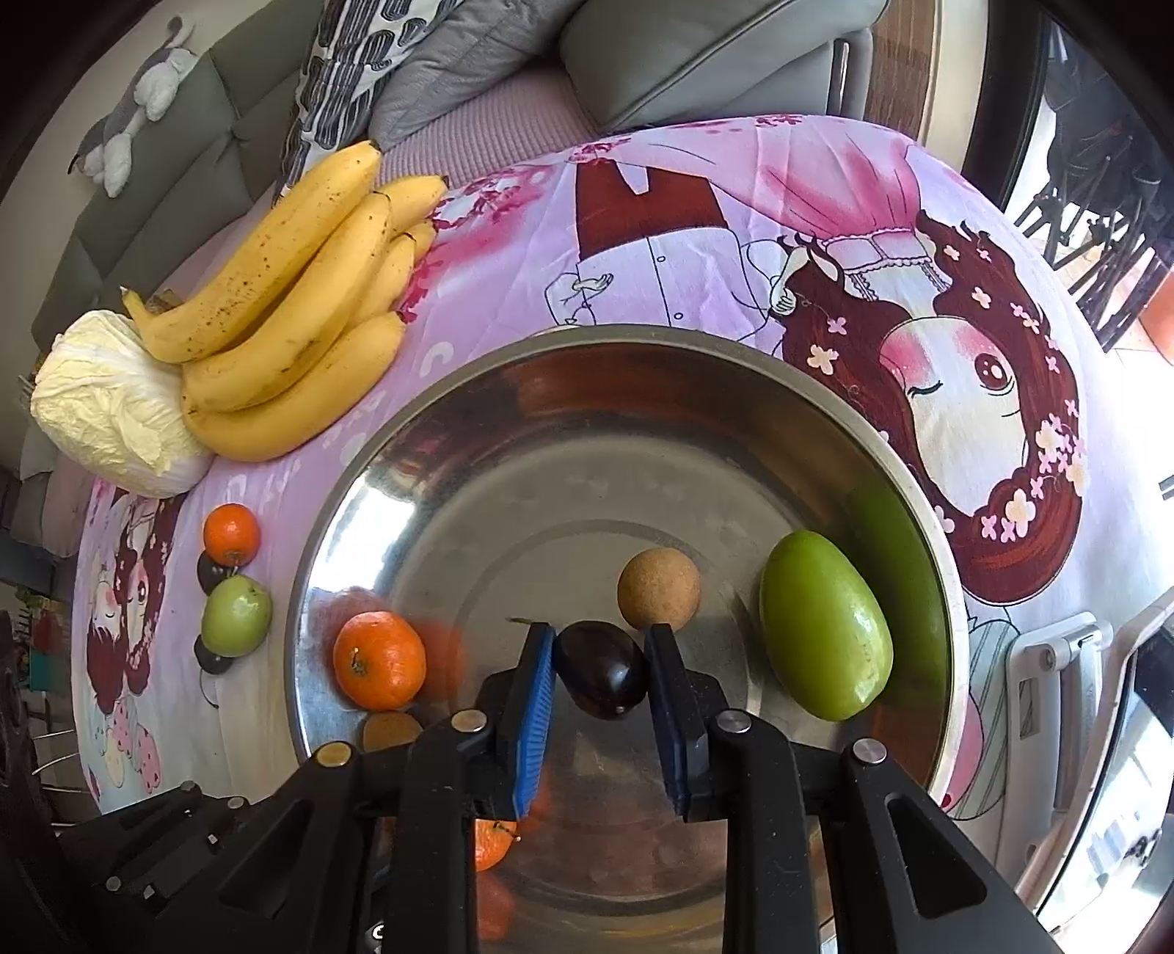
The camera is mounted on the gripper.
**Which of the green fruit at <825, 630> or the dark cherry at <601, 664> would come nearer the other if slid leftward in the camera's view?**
The green fruit.

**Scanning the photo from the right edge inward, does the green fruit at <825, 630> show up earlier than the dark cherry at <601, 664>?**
Yes.

